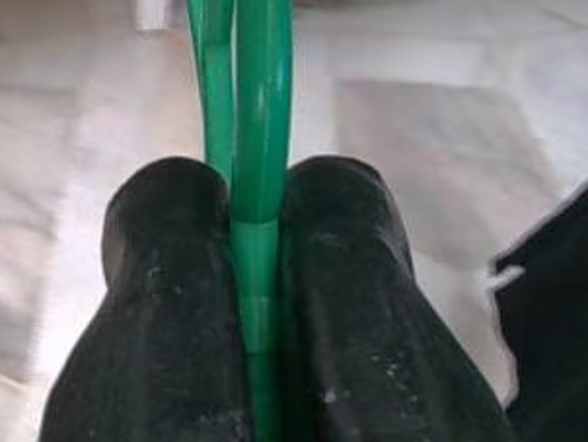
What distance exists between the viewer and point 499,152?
966 millimetres

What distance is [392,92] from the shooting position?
3.218 ft

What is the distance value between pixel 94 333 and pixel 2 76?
2.957 ft

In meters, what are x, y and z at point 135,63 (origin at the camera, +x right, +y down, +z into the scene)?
(-0.193, -0.193, 0.932)

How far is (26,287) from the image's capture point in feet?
2.54

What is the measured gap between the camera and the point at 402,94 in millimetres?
982

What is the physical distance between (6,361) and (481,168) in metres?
0.57

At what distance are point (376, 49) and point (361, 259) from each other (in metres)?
0.97

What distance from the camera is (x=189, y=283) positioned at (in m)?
0.07

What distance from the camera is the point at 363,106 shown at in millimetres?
963

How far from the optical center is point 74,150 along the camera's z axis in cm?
85.8

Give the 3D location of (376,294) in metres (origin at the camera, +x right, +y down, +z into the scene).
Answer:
(0.007, 0.006, 0.070)

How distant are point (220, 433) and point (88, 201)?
2.640 feet

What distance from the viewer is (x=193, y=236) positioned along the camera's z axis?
7.6 centimetres

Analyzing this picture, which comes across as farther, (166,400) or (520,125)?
(520,125)

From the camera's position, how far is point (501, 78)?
1023 mm

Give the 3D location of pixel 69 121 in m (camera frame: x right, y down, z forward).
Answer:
(-0.258, -0.114, 0.874)

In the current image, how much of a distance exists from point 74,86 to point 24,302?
10.86 inches
